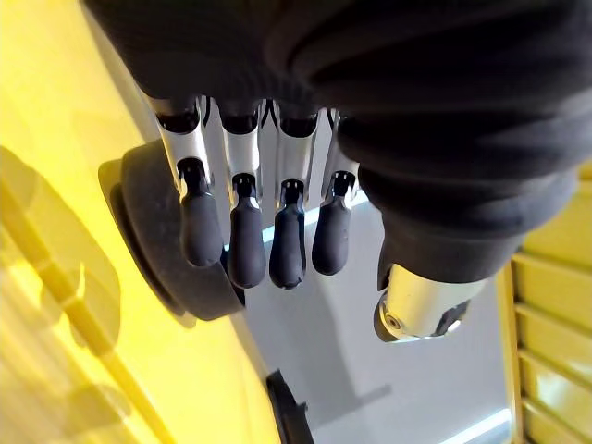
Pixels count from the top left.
* **pixel <474, 199> camera depth:** 5.8 cm
* **pixel <221, 117> camera depth:** 11.4 cm
* **depth order pixel <30, 75> vs pixel <41, 359> - farther:** pixel <30, 75>
